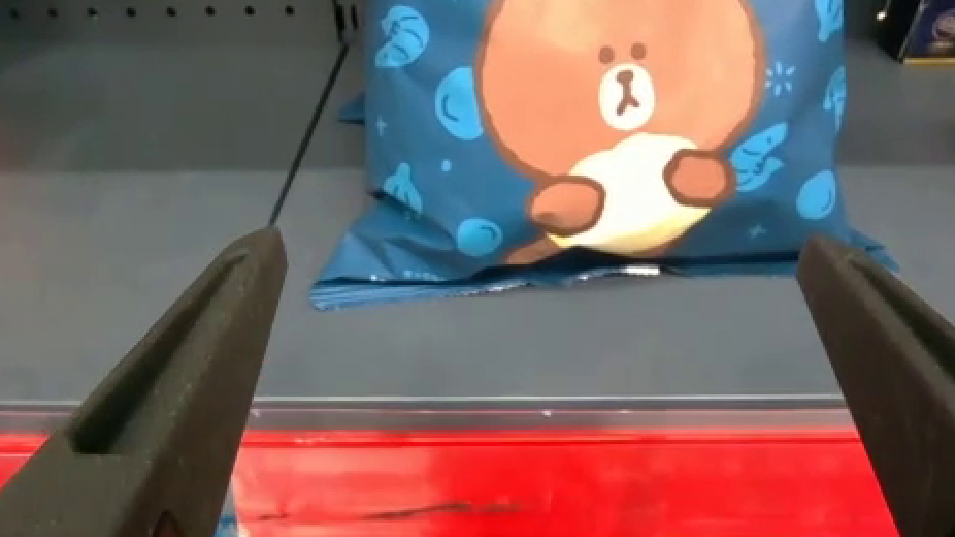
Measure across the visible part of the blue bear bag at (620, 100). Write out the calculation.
Physical size ≈ 17.1 cm
Edge pixels: (363, 104), (844, 98)
Apparent size = √((844 − 363)² + (104 − 98)²) = 481 px
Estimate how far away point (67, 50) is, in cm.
42.9
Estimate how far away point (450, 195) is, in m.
0.220
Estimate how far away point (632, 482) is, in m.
0.214
